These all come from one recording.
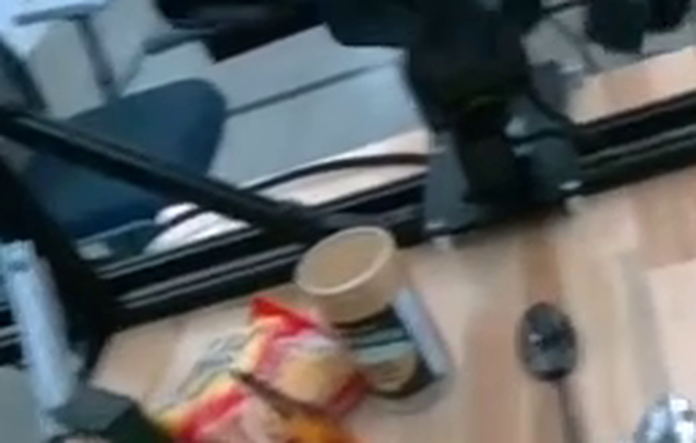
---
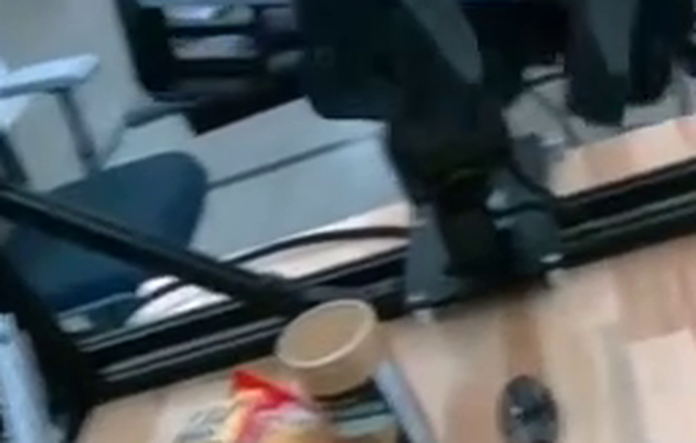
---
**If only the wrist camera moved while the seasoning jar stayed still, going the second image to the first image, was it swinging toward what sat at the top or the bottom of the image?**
the bottom

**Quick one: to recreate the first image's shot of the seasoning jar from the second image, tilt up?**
no

